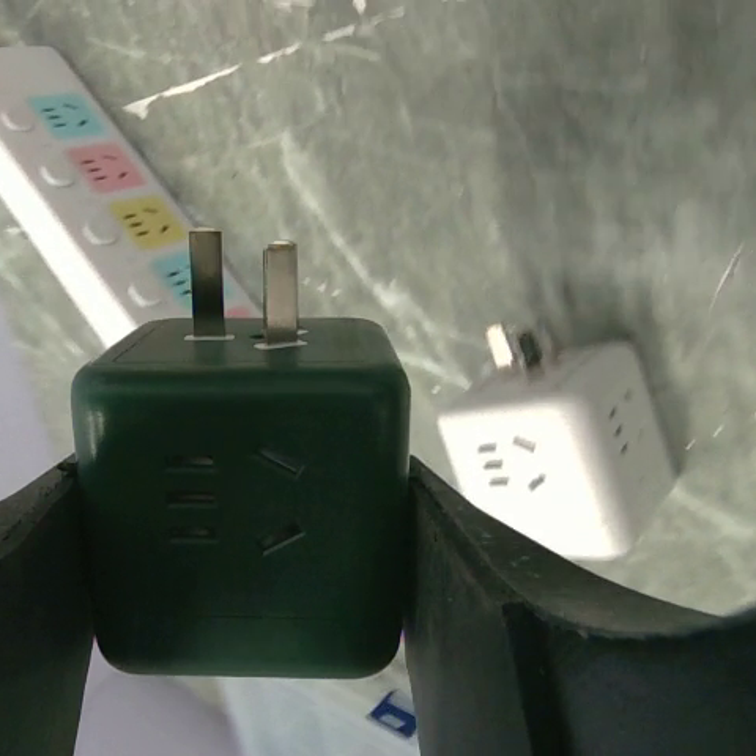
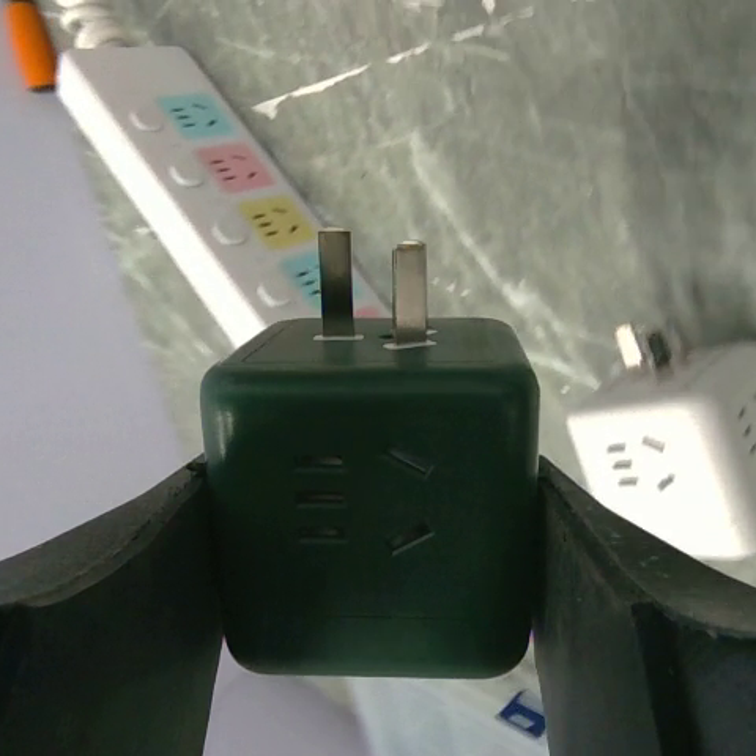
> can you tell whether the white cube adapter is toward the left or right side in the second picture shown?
Right
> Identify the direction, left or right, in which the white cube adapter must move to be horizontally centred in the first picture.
Left
